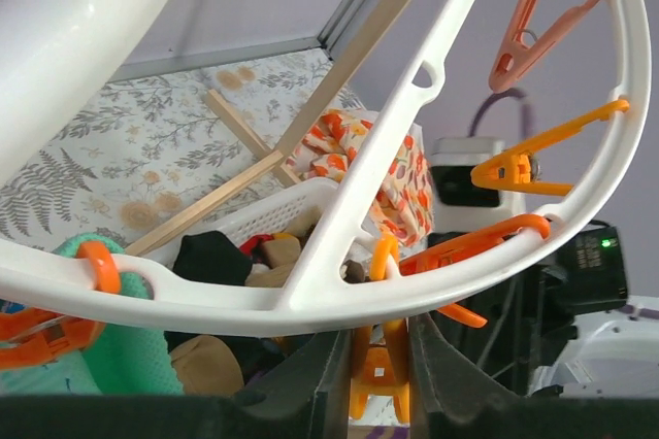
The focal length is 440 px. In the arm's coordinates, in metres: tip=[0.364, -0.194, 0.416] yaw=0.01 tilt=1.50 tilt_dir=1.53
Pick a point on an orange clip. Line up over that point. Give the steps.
Orange clip: at (34, 334)
Spot straight below the gripper: (381, 307)
Offset right in the picture ~ -0.087 m
Offset up in the picture ~ -0.027 m
Picture right, in the arm's axes = (cos(yaw), sin(yaw)) = (cos(0.01), sin(0.01)) = (1.000, 0.010)
Picture up, in the arm's axes = (-sin(yaw), cos(yaw)) = (-0.010, 1.000)
Move = offset right * picture right + offset up * picture up = -0.087 * (1.000, 0.010) + (-0.027) * (-0.010, 1.000) = (-0.087, -0.028) m
Goal = tip + move = (0.364, -0.194) + (-0.087, -0.028) = (0.277, -0.222) m
Distance to move = sqrt((-0.087)**2 + (-0.028)**2) = 0.091 m
Lined up already (within 0.02 m)? 0.091 >= 0.02, so no
